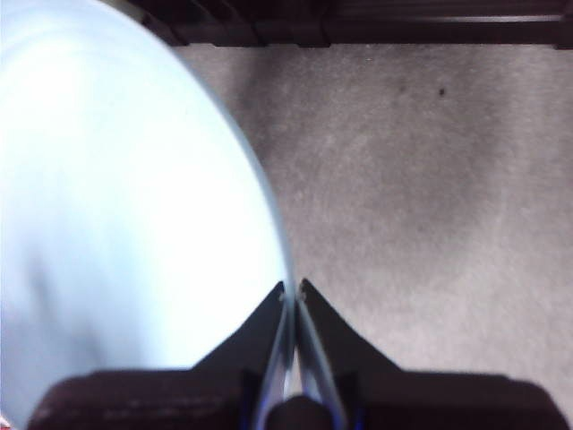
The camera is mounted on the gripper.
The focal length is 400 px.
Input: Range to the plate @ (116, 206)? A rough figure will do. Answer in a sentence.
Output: The camera's distance to the plate @ (116, 206) comes out to 18 centimetres.
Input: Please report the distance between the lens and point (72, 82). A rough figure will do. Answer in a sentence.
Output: The picture puts point (72, 82) at a depth of 17 centimetres.
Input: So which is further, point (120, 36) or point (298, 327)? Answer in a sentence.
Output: Out of point (120, 36) and point (298, 327), the one further from the camera is point (120, 36).
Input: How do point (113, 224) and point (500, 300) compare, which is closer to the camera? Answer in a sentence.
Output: Comparing point (113, 224) with point (500, 300), the nearer to the camera is point (113, 224).
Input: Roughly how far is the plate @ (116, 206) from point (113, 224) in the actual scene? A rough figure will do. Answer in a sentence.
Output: The Euclidean distance from the plate @ (116, 206) to point (113, 224) measures 1 centimetre.
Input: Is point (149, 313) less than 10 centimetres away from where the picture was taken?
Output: no
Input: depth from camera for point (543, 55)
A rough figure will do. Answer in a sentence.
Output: The depth of point (543, 55) is 23 centimetres.
